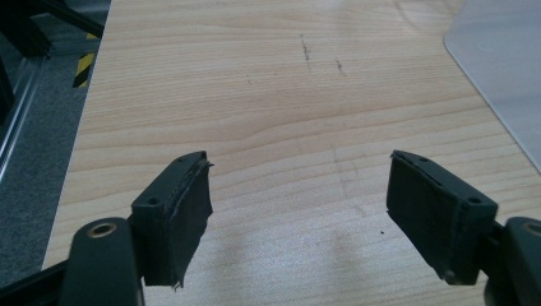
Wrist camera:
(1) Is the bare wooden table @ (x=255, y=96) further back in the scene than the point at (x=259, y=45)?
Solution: no
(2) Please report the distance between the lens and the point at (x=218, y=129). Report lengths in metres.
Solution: 0.157
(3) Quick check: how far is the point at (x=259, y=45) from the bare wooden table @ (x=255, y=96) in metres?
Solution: 0.050
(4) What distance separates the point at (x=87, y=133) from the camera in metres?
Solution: 0.156
